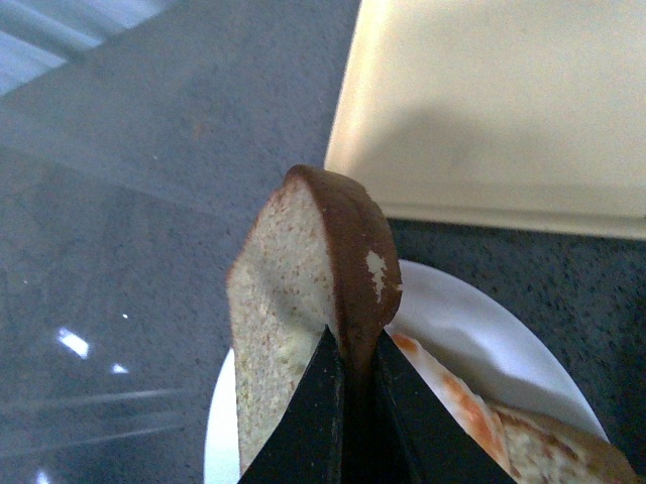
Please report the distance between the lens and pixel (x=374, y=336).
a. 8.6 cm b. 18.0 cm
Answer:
a.
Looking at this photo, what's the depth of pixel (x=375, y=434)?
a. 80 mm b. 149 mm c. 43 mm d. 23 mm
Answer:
a.
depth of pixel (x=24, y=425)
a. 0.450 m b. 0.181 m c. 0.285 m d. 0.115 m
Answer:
a.
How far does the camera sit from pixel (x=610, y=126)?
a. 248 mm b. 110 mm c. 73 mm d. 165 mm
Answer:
d.
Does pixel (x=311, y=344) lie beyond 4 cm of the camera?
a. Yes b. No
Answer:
a.
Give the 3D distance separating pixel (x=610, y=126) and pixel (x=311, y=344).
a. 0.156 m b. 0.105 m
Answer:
a.
